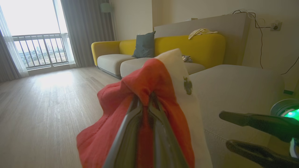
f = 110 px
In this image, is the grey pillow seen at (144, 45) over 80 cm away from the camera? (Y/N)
Y
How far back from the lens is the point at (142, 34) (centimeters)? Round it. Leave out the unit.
257
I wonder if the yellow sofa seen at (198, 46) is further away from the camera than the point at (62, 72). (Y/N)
N
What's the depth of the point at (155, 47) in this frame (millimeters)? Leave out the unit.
1788
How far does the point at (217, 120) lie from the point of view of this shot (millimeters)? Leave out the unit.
407
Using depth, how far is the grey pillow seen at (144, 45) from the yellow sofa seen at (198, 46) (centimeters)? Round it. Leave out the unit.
85
